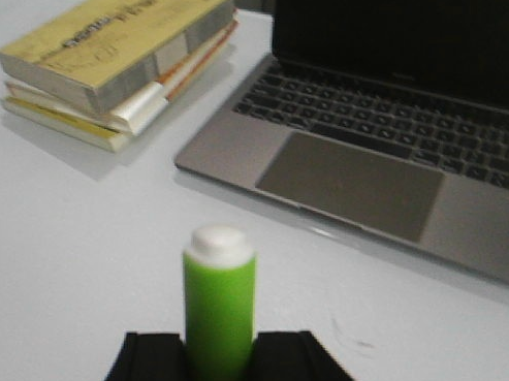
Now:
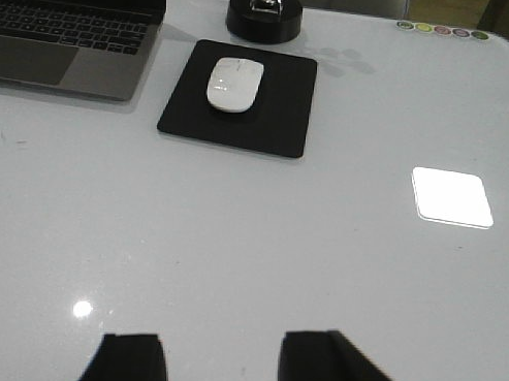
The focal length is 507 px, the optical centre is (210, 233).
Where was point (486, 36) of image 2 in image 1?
out of view
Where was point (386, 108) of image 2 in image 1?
out of view
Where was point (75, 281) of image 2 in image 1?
out of view
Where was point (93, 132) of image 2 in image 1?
[479, 345]
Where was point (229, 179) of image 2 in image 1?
out of view
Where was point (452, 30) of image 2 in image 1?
out of view
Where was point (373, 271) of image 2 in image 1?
out of view
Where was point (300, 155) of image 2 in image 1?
out of view
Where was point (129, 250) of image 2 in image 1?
out of view
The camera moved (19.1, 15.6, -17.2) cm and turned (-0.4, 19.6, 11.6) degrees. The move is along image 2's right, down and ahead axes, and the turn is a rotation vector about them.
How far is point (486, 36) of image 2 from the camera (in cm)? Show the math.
Match in image 1: out of view, so can't triangulate
Depth by eye ≈ 76.5 cm
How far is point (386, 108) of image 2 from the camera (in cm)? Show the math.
Match in image 1: out of view, so can't triangulate
Depth by eye ≈ 62.4 cm
